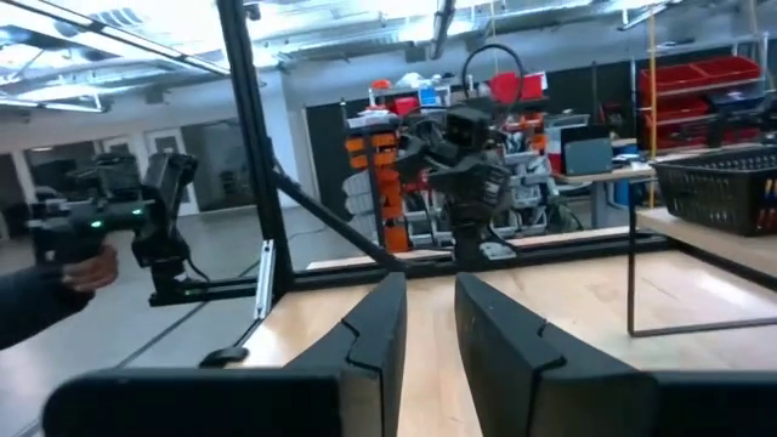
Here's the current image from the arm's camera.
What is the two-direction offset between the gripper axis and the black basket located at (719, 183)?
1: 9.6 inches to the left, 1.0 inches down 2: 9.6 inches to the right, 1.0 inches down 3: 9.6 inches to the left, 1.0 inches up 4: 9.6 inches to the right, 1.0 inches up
2
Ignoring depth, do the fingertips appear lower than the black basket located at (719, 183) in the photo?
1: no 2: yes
2
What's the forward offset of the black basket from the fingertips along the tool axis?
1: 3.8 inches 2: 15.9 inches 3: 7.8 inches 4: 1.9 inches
3
